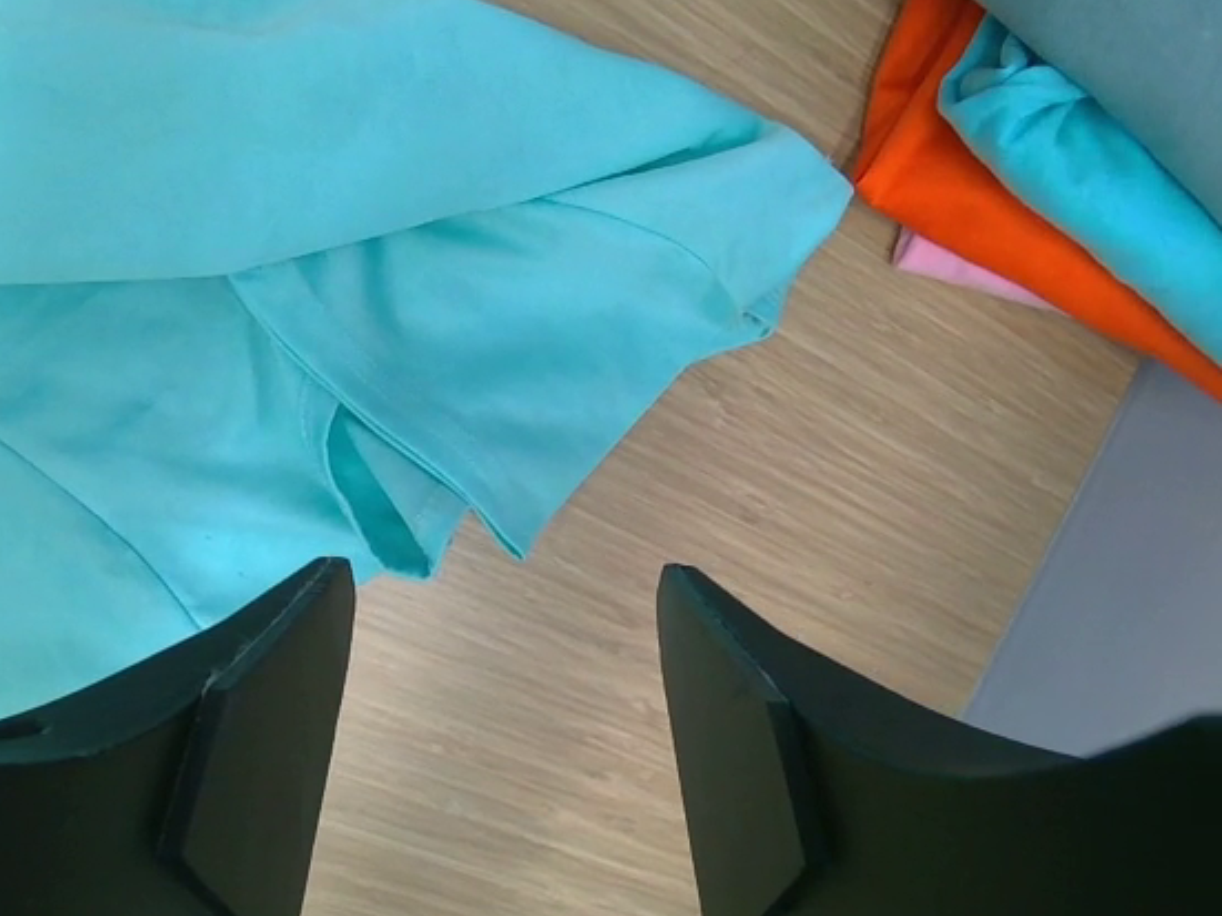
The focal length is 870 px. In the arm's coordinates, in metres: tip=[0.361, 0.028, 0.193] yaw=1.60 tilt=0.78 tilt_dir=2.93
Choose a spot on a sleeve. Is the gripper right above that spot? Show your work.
Sleeve: pixel (535, 324)
Spot straight below the gripper: (404, 479)
Gap right in the image ≈ 0.051 m
Gap up in the image ≈ 0.055 m
Image right, in the arm's axes = (cos(yaw), sin(yaw)) = (cos(1.60), sin(1.60)) = (-0.029, 1.000)
Image up, in the arm's axes = (-sin(yaw), cos(yaw)) = (-1.000, -0.029)
Move = gap right · image right + gap up · image up = 0.051 · (-0.029, 1.000) + 0.055 · (-1.000, -0.029) = (-0.056, 0.049) m
Target = tip + move = (0.361, 0.028) + (-0.056, 0.049) = (0.305, 0.077) m
Length of the move = √((-0.056)² + 0.049²) = 0.074 m
Lined up (within 0.02 m)? 0.074 ≥ 0.02, so no
